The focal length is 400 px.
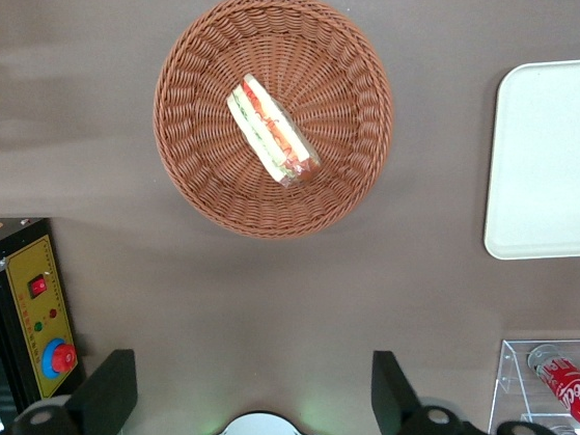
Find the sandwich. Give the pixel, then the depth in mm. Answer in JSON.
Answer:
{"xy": [272, 131], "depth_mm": 453}

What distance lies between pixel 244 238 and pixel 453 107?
339mm

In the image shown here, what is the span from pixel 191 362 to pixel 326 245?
1.013 ft

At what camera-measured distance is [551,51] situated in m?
0.507

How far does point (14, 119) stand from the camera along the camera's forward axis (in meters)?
0.557

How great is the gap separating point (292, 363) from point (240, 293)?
0.154m

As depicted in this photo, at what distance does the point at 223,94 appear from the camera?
52.7 cm

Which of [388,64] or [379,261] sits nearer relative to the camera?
[388,64]

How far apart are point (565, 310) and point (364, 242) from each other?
0.333 metres

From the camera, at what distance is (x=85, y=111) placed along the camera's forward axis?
0.550 metres

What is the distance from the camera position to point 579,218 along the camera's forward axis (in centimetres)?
56.9

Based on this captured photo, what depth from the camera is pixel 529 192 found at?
56.0 cm

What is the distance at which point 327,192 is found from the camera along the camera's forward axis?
0.547 metres

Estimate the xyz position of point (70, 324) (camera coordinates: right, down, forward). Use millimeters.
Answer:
(-364, 177, 655)

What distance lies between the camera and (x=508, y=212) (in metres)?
0.570

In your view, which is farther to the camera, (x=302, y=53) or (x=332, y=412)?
(x=332, y=412)

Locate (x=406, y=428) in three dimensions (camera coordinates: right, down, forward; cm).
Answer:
(2.9, 5.3, 10.0)

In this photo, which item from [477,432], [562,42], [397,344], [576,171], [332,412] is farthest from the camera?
[332,412]
